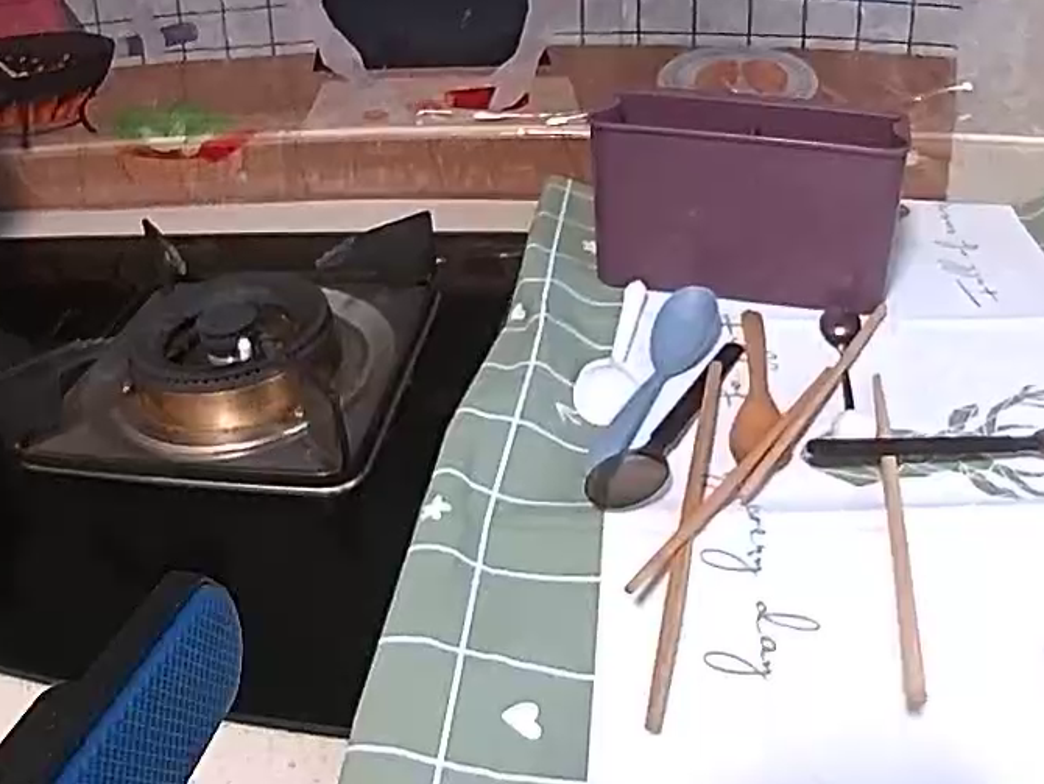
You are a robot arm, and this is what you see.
### vertically in the picture, does the wooden spoon at [754, 420] go down or up to reach the purple utensil holder at [762, 201]? Format: JSON
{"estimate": "up"}

### Given a 10 cm finger opening, is the purple utensil holder at [762, 201] narrow enough? Format: JSON
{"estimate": false}

### Judging by the image, which way, down or up, should the purple utensil holder at [762, 201] go to reach the blue spoon at [684, 334]? Format: JSON
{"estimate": "down"}

### Which way must the wooden spoon at [754, 420] move to be centred horizontally in the photo, right or left? Format: JSON
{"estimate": "left"}

